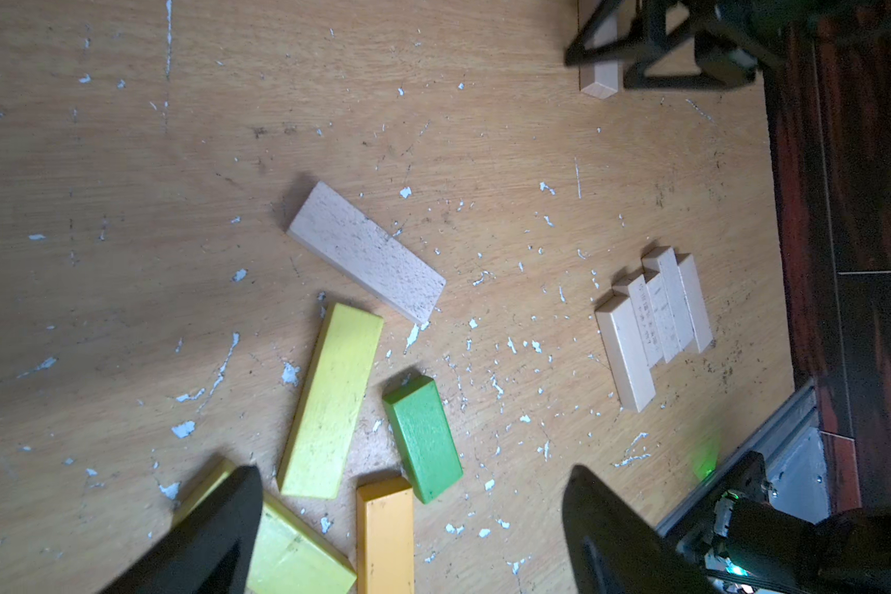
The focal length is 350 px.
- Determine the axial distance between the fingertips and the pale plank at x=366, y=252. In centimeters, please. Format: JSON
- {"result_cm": 11.2}
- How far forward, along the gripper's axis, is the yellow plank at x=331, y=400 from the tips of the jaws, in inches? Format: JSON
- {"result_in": 2.8}
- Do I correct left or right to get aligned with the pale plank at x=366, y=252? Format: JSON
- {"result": "left"}
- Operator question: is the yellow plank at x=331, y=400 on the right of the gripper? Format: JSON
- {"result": false}
